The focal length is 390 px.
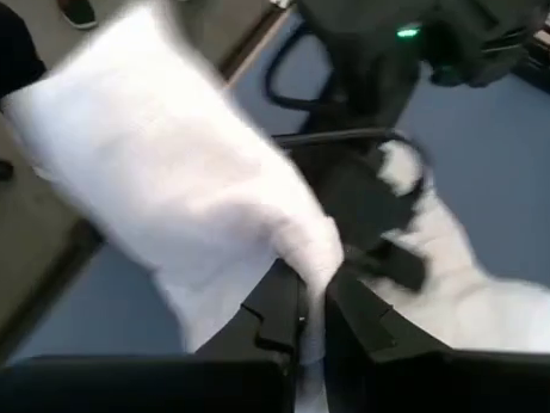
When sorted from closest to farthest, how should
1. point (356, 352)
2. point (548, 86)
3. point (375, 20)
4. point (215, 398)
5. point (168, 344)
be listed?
point (215, 398), point (356, 352), point (375, 20), point (168, 344), point (548, 86)

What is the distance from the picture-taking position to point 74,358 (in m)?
0.034

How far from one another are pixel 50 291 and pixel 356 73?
234mm

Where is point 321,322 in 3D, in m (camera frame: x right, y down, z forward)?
(0.011, 0.027, 0.091)

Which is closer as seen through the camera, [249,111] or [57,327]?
[57,327]

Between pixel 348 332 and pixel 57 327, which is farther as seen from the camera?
pixel 57 327

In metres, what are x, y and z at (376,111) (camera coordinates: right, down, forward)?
(0.061, -0.057, 0.237)

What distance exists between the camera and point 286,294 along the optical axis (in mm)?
80

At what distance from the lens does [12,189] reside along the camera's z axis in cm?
102.0

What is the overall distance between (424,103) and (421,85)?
0.030m

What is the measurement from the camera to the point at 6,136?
107.1 cm

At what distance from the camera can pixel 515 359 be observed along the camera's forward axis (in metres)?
0.036

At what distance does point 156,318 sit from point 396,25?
0.741 feet

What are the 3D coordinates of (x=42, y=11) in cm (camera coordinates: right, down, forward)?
(-78.0, -65.3, 126.1)

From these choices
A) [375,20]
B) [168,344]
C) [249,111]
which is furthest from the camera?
[249,111]

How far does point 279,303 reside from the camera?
0.248ft

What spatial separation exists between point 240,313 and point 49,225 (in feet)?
3.628

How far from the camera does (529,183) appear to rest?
430mm

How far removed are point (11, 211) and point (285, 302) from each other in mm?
1155

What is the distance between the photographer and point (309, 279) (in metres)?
0.091

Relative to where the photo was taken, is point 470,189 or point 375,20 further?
point 470,189

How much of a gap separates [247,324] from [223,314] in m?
0.059

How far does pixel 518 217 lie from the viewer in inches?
15.74
